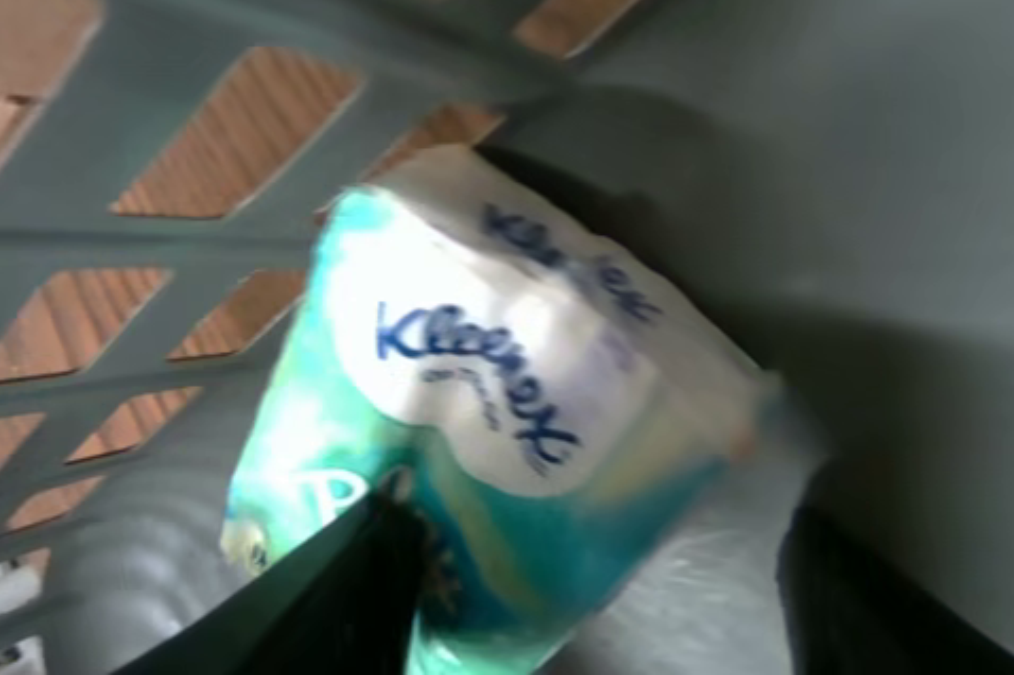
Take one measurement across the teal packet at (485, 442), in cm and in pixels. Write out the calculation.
Real size: about 5.0 cm
Edge pixels: (296, 320), (653, 550)
Size in the image = sqrt((653 - 296)^2 + (550 - 320)^2) = 425 px
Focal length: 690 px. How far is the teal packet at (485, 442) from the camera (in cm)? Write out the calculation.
Distance = focal length * real size / size in the image = 690 * 5.0 / 425 = 8.1 cm
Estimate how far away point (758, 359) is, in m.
0.095
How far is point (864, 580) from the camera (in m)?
0.072
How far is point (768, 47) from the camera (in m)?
0.087
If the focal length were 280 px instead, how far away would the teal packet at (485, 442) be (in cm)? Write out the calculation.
Distance = focal length * real size / size in the image = 280 * 5.0 / 425 = 3.3 cm
